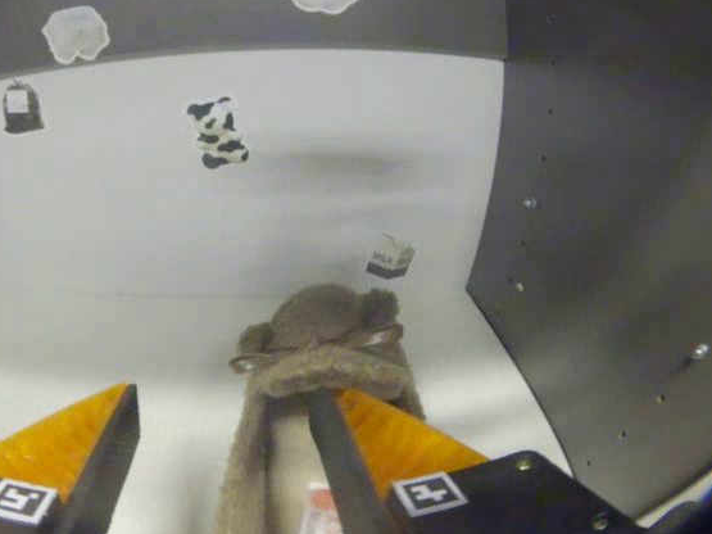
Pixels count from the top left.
(1) Depth reading at the surface at x=208, y=404?
Solution: Around 21.7 centimeters
(2) please estimate depth for the surface at x=117, y=48
Solution: Around 19.1 centimeters
(3) What distance is the surface at x=277, y=197 from the camera at?
Solution: Around 27.4 centimeters
(4) How far away from the viewer does the surface at x=461, y=3 sit?
Solution: Around 22.1 centimeters
